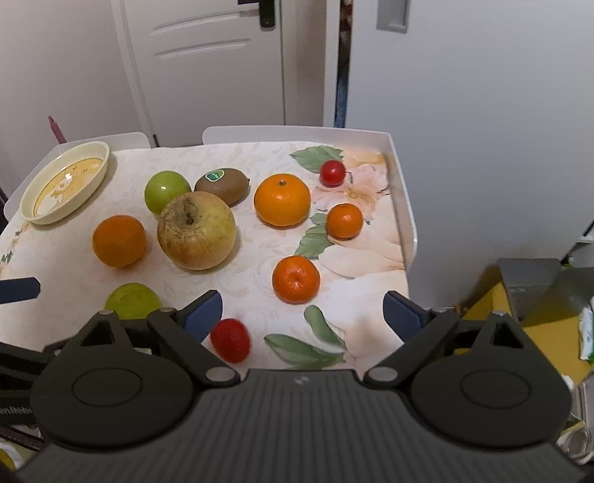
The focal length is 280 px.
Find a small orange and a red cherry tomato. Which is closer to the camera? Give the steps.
Small orange: pixel (296, 279), depth: about 21.8 cm
Red cherry tomato: pixel (332, 173), depth: about 32.5 cm
Comparison: 21.8 < 32.5
Closer: small orange
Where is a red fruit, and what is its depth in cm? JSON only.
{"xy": [230, 340], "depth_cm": 19.0}
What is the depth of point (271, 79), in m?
1.111
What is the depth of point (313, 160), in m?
0.365
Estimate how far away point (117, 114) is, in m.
1.080
